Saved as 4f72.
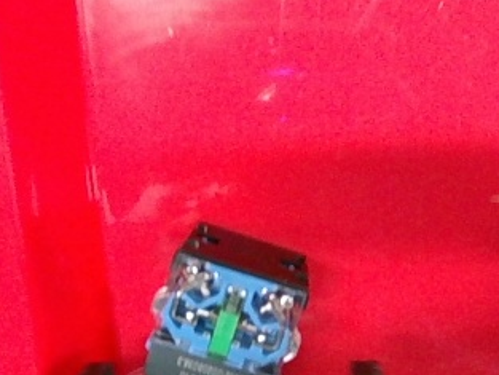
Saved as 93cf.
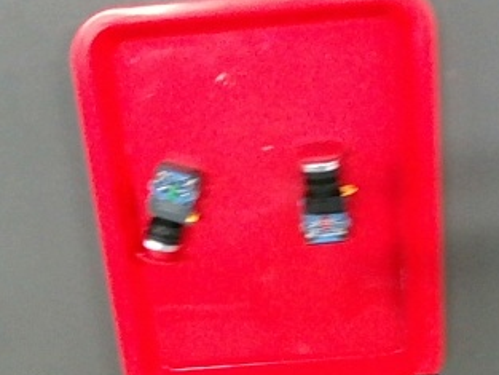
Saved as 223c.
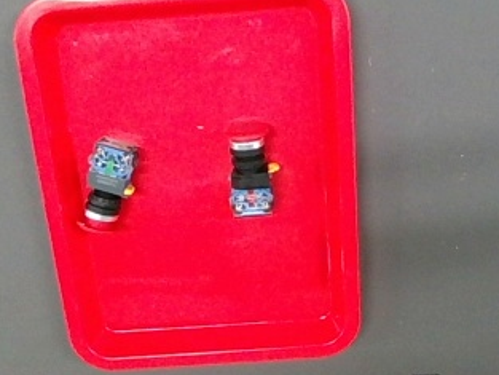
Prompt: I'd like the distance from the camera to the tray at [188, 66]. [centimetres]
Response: Approximately 51.6 centimeters

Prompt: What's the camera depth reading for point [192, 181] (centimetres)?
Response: Approximately 54.4 centimeters

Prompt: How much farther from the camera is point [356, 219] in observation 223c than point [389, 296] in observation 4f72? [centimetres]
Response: 36.0 centimeters

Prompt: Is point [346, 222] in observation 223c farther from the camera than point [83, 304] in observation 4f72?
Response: Yep

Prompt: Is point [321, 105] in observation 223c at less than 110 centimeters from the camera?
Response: Yep

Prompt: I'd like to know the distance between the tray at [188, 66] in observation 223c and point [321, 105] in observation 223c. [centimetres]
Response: Approximately 11.5 centimeters

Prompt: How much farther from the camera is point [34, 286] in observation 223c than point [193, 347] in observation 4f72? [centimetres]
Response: 43.5 centimeters

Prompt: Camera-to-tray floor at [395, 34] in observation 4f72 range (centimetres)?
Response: Approximately 15.8 centimeters

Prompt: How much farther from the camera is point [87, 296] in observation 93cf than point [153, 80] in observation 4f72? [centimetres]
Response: 36.6 centimeters

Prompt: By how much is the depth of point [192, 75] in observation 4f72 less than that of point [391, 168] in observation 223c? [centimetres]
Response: 37.2 centimeters

